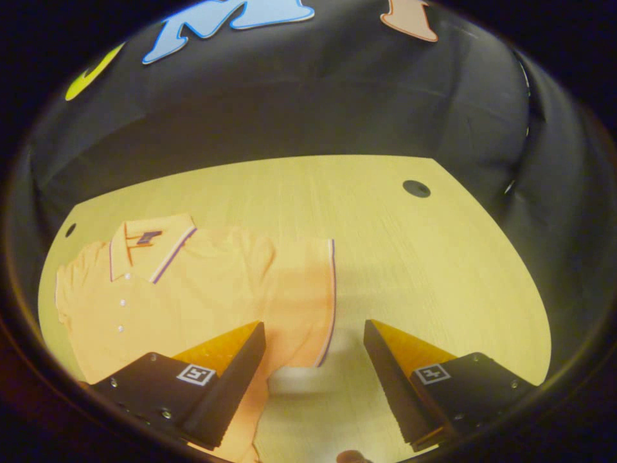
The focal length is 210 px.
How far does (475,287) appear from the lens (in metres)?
0.169

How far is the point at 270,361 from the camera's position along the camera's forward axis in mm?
136

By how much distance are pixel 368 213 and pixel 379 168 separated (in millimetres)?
150

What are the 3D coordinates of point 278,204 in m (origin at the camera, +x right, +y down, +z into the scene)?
(-0.043, -0.044, 0.290)

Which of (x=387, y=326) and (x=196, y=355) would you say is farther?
(x=387, y=326)

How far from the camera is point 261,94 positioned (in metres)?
0.281

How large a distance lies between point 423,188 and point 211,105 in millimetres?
417

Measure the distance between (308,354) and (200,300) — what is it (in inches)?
4.70

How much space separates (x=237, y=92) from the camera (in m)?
0.268

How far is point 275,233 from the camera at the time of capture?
246mm

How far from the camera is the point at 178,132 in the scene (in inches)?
11.95

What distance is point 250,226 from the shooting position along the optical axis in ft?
0.845

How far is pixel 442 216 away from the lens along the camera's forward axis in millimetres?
257

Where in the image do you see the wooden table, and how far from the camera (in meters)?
[418,271], 0.195 meters

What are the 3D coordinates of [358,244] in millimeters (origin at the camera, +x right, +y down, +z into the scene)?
(57, 16, 228)

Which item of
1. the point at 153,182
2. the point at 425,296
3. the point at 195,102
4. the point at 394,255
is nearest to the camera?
the point at 425,296

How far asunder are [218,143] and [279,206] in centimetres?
22.3

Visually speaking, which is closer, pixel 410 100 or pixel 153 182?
pixel 410 100

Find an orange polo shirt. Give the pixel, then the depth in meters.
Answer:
[193,290], 0.185 meters
